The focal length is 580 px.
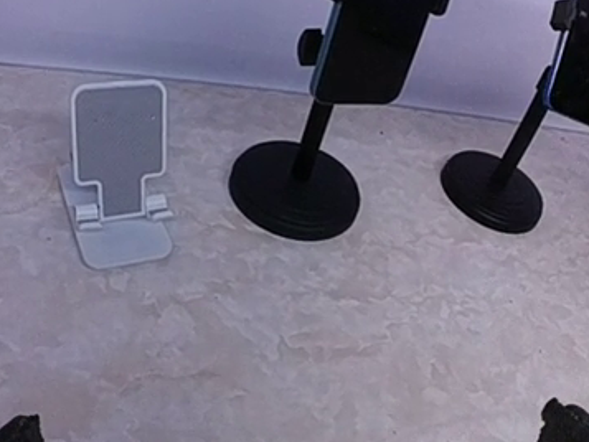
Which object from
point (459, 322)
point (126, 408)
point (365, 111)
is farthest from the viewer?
point (365, 111)

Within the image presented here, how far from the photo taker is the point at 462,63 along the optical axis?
67.2 cm

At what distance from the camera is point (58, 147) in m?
0.466

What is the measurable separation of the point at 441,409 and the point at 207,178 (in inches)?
10.35

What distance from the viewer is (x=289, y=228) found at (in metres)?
0.454

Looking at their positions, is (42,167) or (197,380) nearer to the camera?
(197,380)

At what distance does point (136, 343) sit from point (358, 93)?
21.8cm

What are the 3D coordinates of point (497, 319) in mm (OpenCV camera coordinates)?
(163, 81, 448)

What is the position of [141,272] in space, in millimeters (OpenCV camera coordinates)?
(-106, 37, 396)

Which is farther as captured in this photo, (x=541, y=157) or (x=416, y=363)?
(x=541, y=157)

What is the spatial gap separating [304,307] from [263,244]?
63 mm

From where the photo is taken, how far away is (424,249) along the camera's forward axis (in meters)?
0.491

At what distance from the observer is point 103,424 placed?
1.009 ft

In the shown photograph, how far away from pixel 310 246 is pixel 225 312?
0.328 feet

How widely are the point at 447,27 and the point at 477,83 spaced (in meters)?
0.099

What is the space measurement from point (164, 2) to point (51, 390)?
402mm

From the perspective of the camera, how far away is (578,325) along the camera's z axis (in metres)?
0.464

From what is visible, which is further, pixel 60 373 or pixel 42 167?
pixel 42 167

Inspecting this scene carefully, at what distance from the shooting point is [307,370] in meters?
0.372

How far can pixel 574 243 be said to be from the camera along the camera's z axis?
55.3 cm

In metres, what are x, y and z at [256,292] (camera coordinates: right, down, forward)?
(-0.027, 0.051, 0.410)

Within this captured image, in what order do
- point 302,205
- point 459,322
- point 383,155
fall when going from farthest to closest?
point 383,155, point 302,205, point 459,322

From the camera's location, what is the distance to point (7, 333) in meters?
0.329
